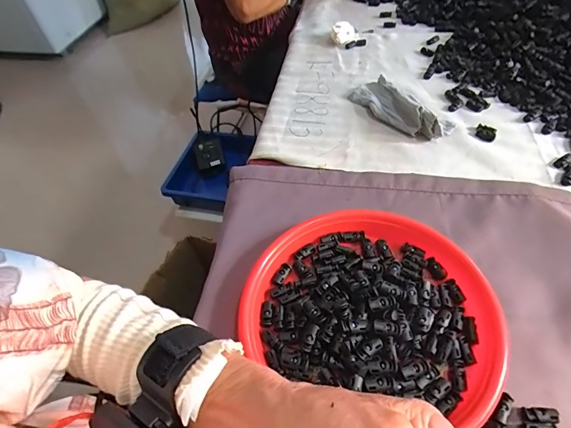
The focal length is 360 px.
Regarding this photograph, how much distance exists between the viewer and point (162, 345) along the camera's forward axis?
8.86 inches

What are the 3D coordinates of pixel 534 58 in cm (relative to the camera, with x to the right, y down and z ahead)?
(42.5, -26.5, 62.2)

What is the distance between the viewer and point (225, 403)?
0.667 ft

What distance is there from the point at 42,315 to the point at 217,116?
35.02 inches

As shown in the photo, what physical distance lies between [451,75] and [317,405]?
65.8 centimetres

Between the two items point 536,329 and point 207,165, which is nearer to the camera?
point 536,329

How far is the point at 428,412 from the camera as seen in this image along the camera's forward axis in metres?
0.181

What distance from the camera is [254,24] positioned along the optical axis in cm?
90.6

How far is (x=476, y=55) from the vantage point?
0.676 m

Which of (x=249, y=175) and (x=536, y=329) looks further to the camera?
(x=249, y=175)

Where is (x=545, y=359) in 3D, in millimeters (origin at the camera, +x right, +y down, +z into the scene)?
(254, 142, 355)

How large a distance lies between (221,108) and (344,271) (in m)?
0.821

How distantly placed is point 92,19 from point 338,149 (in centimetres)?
180.4

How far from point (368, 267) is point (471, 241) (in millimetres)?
140

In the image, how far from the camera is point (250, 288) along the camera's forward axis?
15.76 inches

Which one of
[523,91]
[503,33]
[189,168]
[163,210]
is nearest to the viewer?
[523,91]

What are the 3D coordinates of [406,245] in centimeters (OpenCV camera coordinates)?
(14.5, 3.8, 43.7)

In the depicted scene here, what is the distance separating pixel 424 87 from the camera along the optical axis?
65.4 cm

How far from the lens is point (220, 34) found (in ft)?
3.080

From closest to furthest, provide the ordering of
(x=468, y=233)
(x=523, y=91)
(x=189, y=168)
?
(x=468, y=233) < (x=523, y=91) < (x=189, y=168)

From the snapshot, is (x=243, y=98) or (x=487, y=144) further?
(x=243, y=98)

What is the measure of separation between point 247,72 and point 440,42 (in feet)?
1.682

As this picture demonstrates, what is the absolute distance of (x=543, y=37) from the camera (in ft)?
2.076
